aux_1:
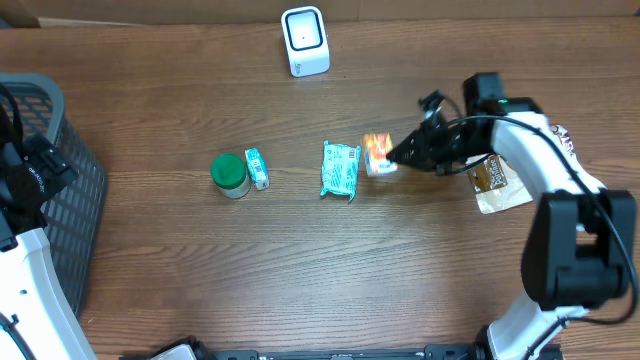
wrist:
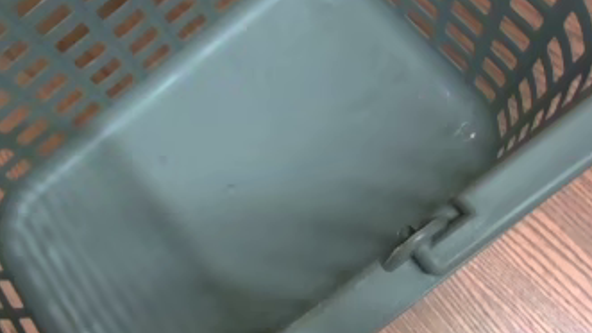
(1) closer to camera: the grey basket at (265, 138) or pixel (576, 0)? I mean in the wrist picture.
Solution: Of the grey basket at (265, 138) and pixel (576, 0), the shallower in depth is pixel (576, 0).
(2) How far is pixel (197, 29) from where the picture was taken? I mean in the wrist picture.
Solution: Relative to the camera, pixel (197, 29) sits at a depth of 460 mm.
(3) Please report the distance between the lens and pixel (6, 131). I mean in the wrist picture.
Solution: The estimated depth of pixel (6, 131) from the camera is 413 mm.
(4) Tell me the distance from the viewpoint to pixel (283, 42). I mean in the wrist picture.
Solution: By my estimate, pixel (283, 42) is 465 mm from the camera.
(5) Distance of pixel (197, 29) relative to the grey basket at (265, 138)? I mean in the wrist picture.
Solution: distance from the grey basket at (265, 138) to pixel (197, 29) is roughly 103 mm
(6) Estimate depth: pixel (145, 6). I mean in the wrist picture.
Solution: Pixel (145, 6) sits 409 mm from the camera.
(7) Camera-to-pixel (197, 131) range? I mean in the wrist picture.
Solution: The distance between the lens and pixel (197, 131) is 458 mm.
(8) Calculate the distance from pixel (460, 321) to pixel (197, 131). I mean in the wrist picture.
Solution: A string stretched from pixel (460, 321) to pixel (197, 131) would measure 241 mm.
